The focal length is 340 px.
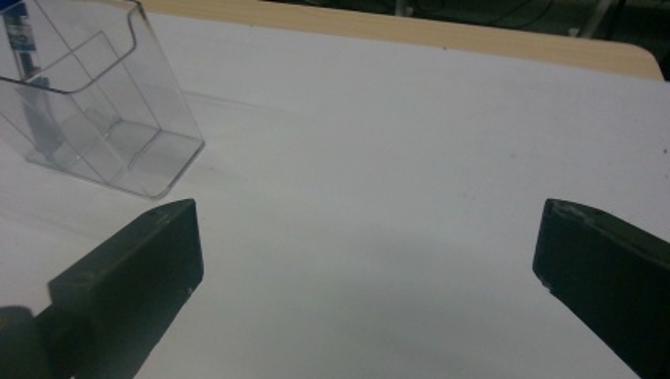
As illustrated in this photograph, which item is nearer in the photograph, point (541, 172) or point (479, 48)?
point (541, 172)

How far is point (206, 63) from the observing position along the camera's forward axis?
32.2cm

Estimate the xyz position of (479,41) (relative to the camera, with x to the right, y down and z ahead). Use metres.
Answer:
(0.149, -0.151, 0.350)

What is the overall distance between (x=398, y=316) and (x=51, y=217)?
0.226m

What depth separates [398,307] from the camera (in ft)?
0.582

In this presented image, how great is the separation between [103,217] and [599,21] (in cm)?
170.6

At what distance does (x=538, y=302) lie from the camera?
17.6 centimetres

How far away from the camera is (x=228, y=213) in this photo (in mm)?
217

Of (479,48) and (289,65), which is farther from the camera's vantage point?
(479,48)

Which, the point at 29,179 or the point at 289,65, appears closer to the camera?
the point at 29,179

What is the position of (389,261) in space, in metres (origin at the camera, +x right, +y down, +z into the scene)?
(0.031, 0.041, 0.193)

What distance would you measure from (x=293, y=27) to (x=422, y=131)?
228 mm

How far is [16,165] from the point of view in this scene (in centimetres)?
25.2

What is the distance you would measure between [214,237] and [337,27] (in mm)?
287

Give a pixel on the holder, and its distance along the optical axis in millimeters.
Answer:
(87, 101), 163 millimeters

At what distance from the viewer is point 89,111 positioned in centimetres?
16.5

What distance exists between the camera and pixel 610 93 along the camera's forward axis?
0.271 meters

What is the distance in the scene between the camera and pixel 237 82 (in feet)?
0.988
